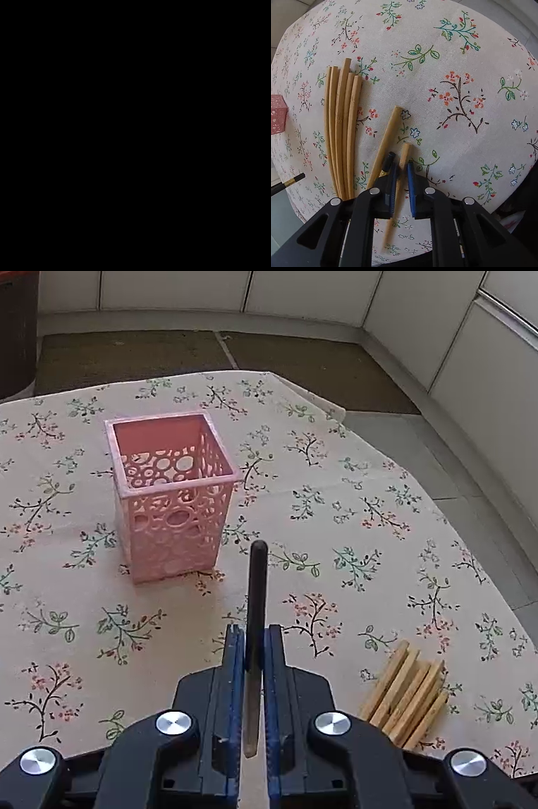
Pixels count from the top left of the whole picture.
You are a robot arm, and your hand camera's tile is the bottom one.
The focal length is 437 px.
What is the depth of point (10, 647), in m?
0.26
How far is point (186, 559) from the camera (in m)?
0.32
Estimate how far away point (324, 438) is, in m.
0.49
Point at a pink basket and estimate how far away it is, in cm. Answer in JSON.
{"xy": [172, 493], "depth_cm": 25.5}
